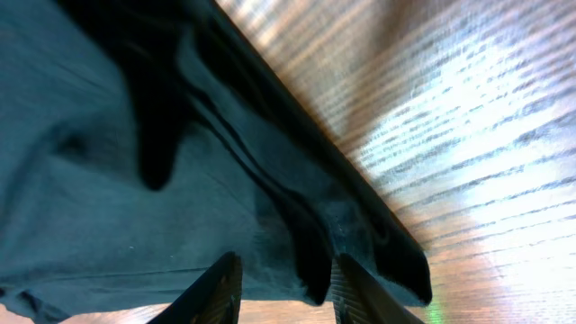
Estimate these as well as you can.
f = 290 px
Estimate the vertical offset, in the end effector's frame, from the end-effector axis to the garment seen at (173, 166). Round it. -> up: 2cm
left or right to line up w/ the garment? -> left
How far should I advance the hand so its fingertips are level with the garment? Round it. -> 4cm
